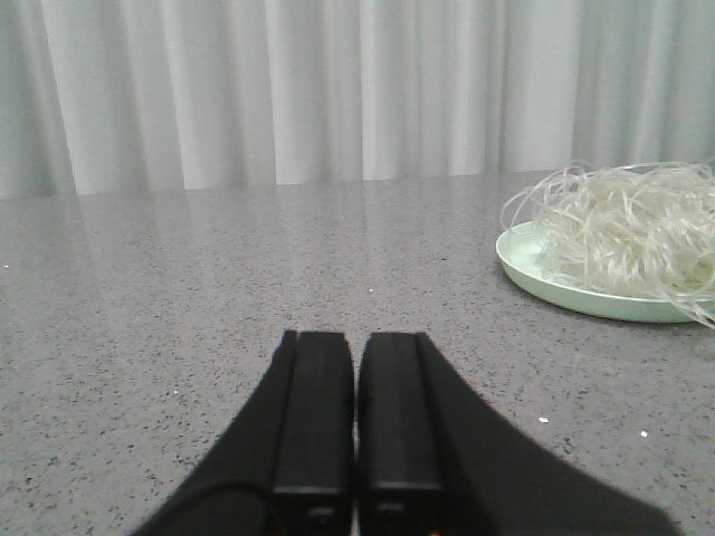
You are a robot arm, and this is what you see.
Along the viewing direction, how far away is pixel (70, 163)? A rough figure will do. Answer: Close to 78 centimeters.
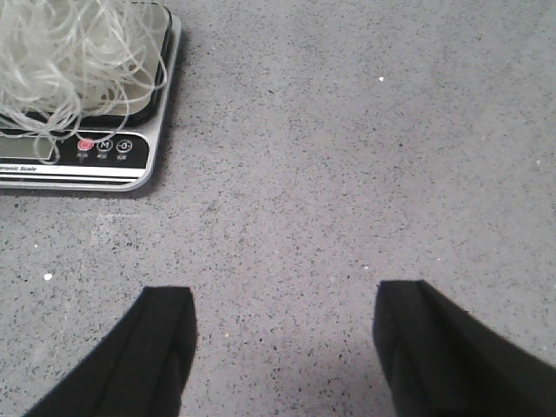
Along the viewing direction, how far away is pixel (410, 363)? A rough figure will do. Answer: Close to 9 centimeters.
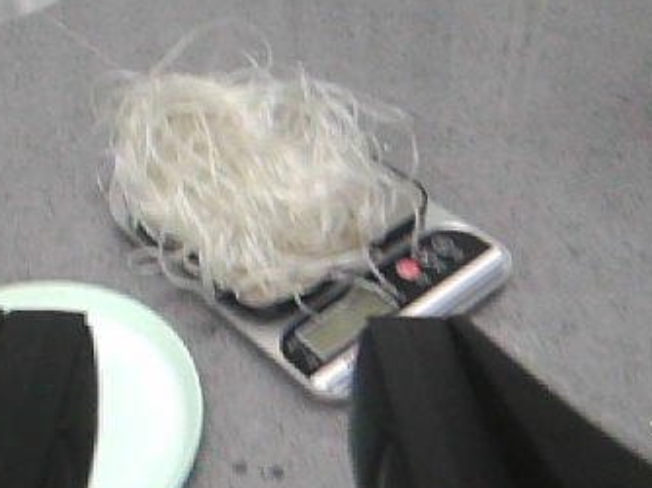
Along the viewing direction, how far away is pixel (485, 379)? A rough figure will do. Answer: Close to 10 centimeters.
